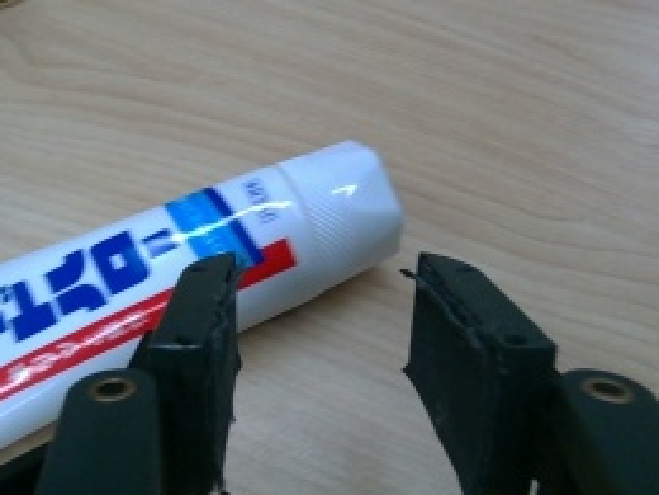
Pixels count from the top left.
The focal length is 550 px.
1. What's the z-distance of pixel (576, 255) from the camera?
Approx. 7.3 inches.
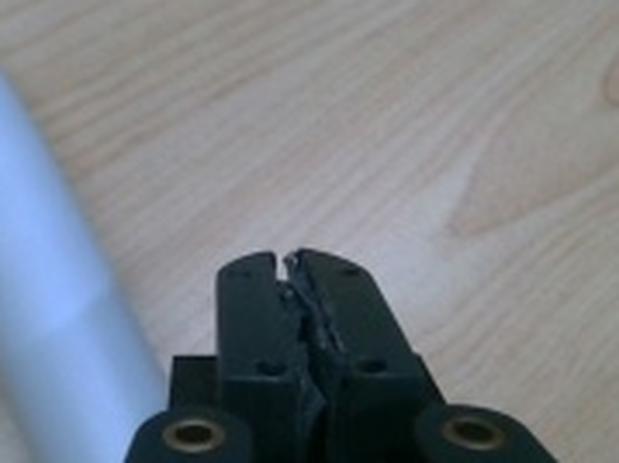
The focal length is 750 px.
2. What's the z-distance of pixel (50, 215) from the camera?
Approx. 5.1 inches.
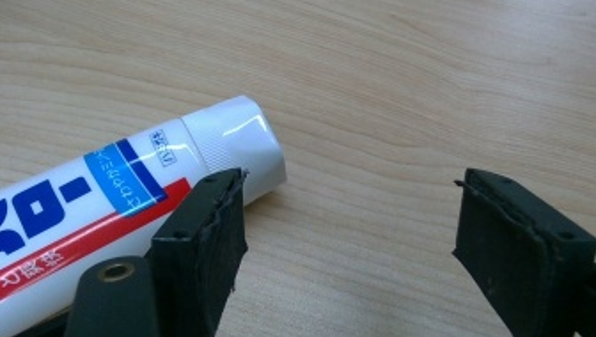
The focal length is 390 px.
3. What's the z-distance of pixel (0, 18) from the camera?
Approx. 8.4 inches.
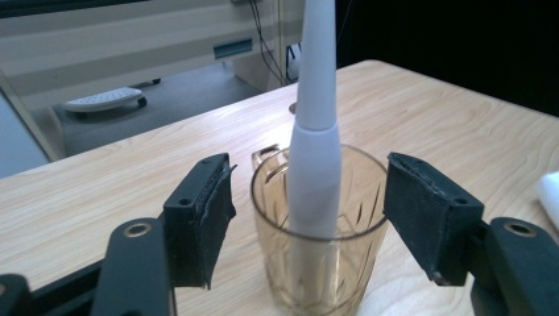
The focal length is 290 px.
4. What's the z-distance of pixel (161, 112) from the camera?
Approx. 63.0 inches.
